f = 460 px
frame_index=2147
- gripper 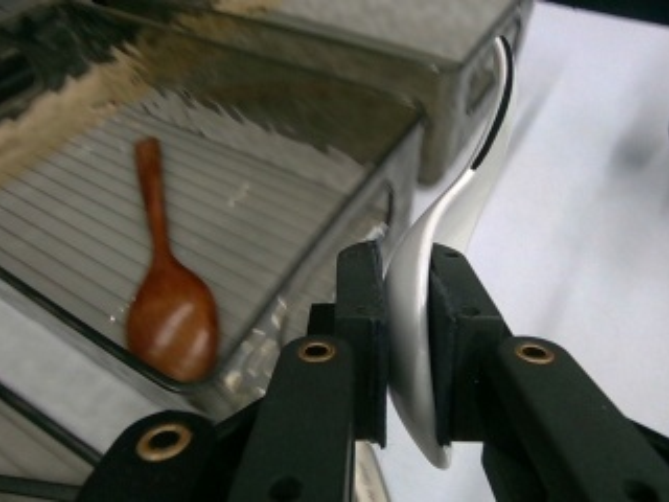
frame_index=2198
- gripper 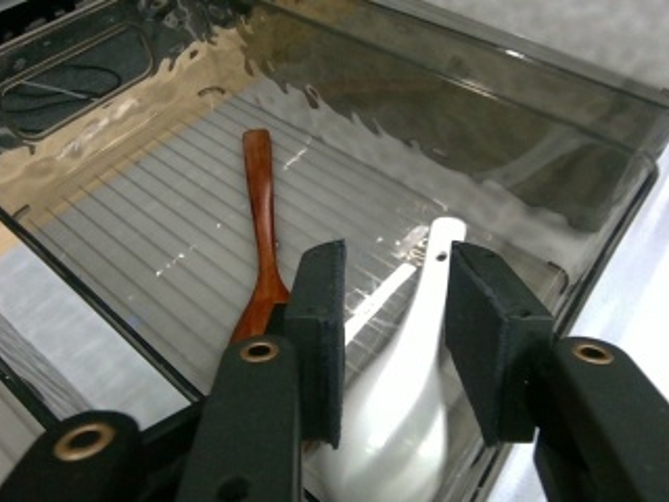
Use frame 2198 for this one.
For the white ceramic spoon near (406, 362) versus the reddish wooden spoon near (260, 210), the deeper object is the reddish wooden spoon.
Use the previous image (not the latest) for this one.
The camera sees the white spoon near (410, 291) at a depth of nine centimetres.
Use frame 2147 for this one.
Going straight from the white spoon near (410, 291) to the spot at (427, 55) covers thirty-three centimetres.
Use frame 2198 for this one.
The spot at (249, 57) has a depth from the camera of twenty-seven centimetres.
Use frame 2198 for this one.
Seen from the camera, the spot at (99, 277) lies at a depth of twenty-two centimetres.
